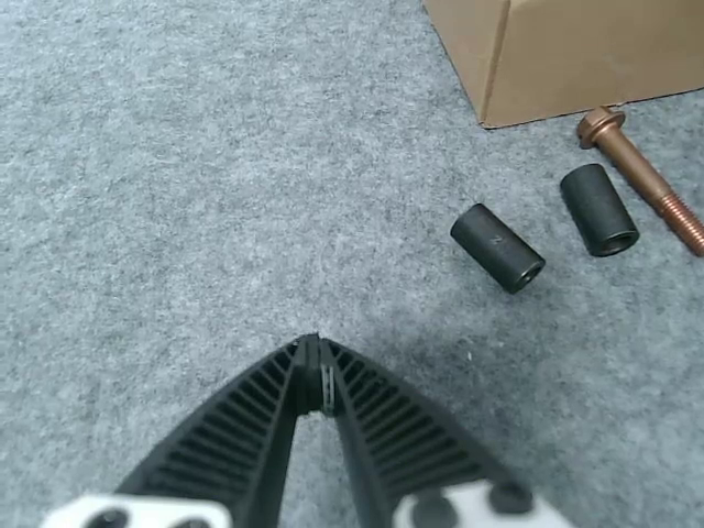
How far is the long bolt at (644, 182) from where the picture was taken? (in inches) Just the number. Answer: 8.1
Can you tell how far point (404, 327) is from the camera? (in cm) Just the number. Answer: 18.9
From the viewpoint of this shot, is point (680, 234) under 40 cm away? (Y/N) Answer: Y
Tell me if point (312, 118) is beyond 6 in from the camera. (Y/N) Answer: Y
